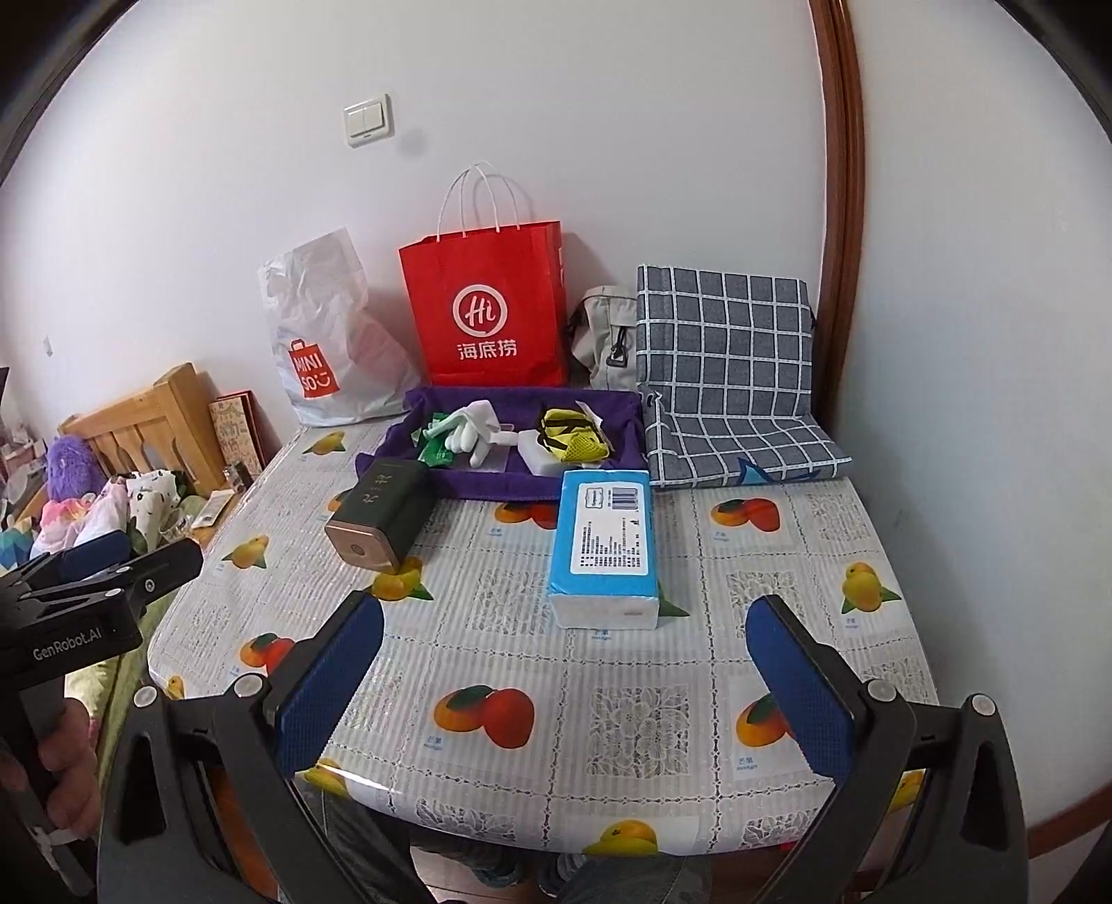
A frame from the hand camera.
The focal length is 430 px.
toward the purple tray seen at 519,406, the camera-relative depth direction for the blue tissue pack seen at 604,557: farther
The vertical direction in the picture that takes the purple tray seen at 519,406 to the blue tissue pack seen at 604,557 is down.
